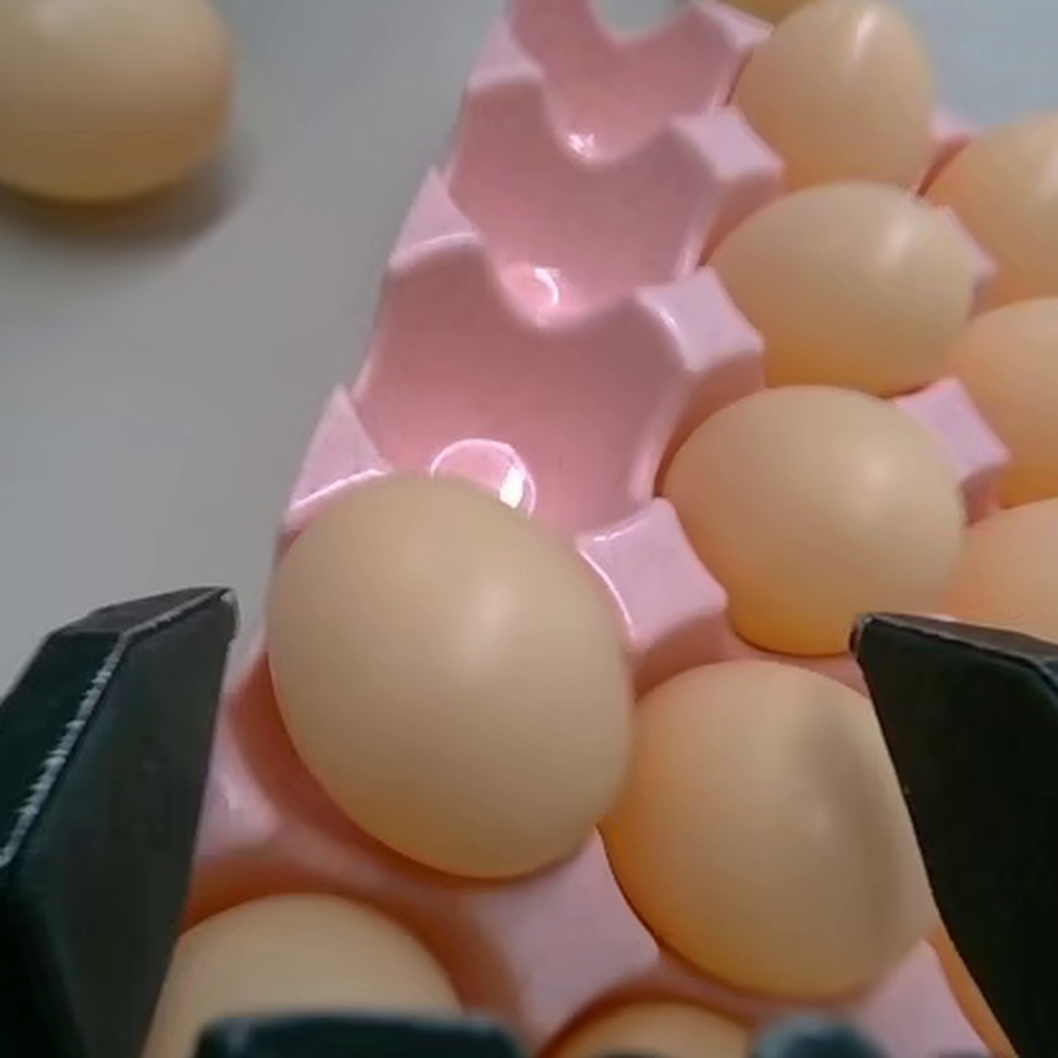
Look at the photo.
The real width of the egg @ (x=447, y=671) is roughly 4.0 cm.
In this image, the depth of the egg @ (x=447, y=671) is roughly 10.1 cm.
